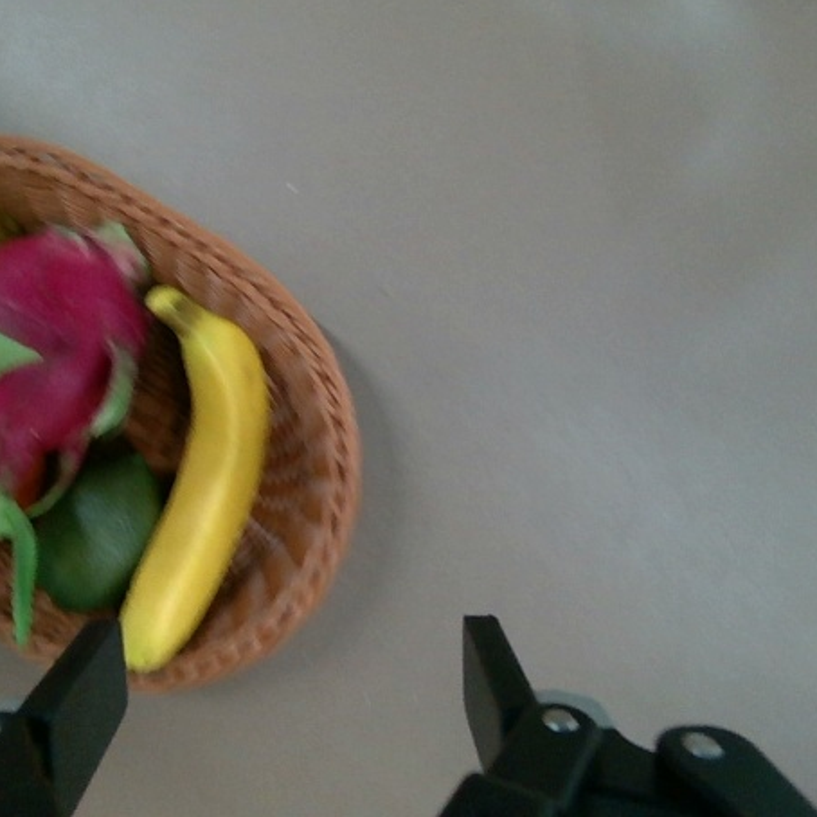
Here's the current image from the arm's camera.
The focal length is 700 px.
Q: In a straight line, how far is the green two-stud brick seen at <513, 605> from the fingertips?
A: No green two-stud brick in view.
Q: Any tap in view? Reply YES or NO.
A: NO.
